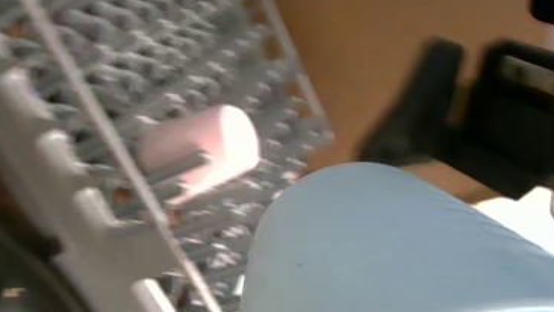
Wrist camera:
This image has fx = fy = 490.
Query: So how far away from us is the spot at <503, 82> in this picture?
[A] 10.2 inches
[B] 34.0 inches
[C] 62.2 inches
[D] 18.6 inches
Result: [A]
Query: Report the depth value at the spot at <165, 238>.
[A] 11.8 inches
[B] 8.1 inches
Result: [A]
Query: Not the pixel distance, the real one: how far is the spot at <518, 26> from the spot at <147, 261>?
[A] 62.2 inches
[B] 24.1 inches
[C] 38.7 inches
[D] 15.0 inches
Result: [B]
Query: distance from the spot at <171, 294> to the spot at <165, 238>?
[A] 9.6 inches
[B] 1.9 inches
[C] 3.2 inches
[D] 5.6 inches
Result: [B]
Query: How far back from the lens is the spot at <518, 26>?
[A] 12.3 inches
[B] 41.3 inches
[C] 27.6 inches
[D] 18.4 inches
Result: [C]
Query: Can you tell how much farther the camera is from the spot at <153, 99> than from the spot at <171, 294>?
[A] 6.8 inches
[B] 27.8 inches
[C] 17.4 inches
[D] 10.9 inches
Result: [A]
